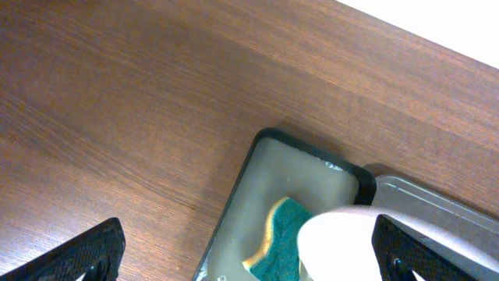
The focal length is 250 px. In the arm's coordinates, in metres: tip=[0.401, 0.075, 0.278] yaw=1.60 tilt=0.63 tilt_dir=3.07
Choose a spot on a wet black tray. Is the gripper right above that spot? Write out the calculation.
Wet black tray: at (242, 187)
Going straight down, the gripper lands at: (234, 195)
Error right in the image ≈ 0.012 m
Error up in the image ≈ 0.012 m
Image right, in the arm's axes = (cos(yaw), sin(yaw)) = (cos(1.60), sin(1.60)) = (-0.029, 1.000)
Image up, in the arm's axes = (-sin(yaw), cos(yaw)) = (-1.000, -0.029)
Move = error right × image right + error up × image up = 0.012 × (-0.029, 1.000) + 0.012 × (-1.000, -0.029) = (-0.012, 0.012) m
New position = tip + move = (0.401, 0.075) + (-0.012, 0.012) = (0.389, 0.087) m
Length of the move = √((-0.012)² + 0.012²) = 0.017 m
Lined up (within 0.02 m)? 0.017 < 0.02, so yes
